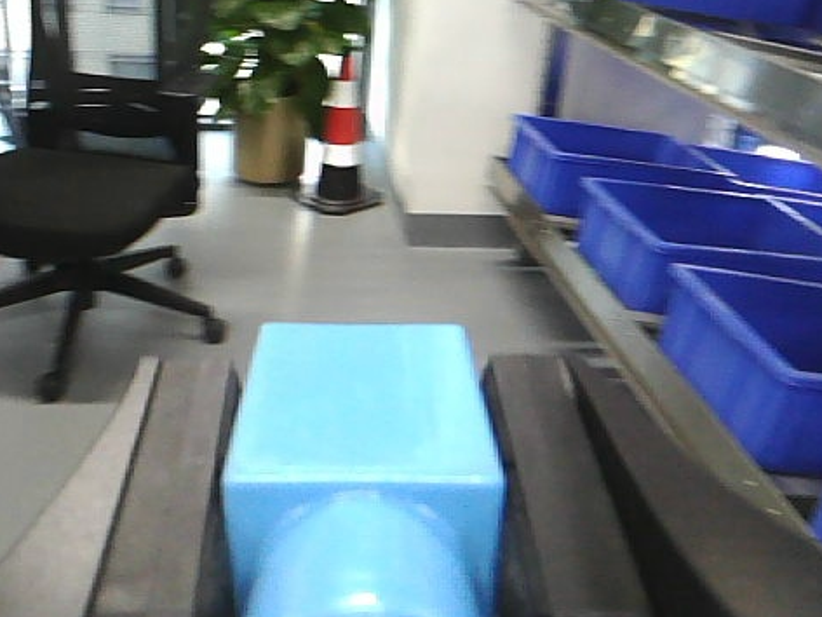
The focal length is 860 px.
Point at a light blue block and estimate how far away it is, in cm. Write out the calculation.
Location: (363, 424)
Edges: (223, 476), (502, 478)
Size in the image = √((502 − 223)² + (478 − 476)²) = 279 px
True size ≈ 2.9 cm
Depth = focal length × true size / size in the image = 860 × 2.9 / 279 = 8.9 cm
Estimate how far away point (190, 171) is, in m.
2.017
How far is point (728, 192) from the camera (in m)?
1.916
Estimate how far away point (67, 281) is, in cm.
199.3
